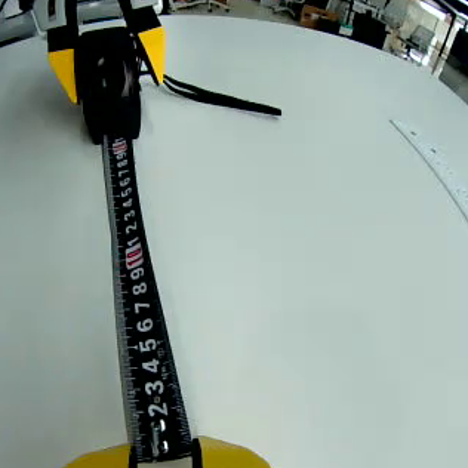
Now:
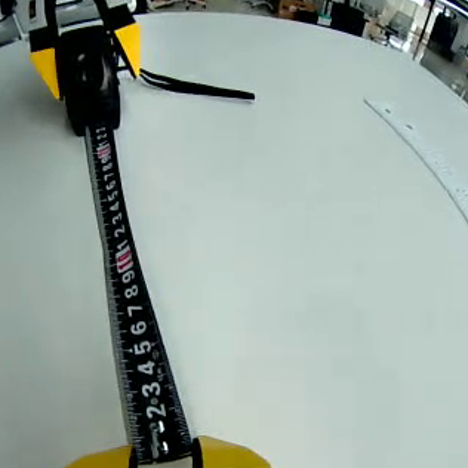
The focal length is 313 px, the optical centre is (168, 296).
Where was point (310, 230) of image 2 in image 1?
[332, 256]
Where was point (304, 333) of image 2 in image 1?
[321, 366]
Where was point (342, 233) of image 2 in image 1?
[364, 260]
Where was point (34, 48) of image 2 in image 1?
[52, 47]
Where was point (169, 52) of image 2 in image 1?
[192, 57]
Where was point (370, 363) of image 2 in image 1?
[385, 397]
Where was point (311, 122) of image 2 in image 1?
[335, 139]
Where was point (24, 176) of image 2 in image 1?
[37, 181]
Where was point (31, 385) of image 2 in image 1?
[38, 406]
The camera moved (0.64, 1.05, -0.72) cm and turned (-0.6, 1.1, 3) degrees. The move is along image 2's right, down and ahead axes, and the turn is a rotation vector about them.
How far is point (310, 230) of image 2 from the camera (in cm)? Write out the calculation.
Same point in image 1: (332, 256)
Lens distortion: too large to triangulate
Depth by eye: about 18.6 cm
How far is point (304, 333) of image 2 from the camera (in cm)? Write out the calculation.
Same point in image 1: (321, 366)
Lens distortion: too large to triangulate
Depth by eye: about 15.5 cm
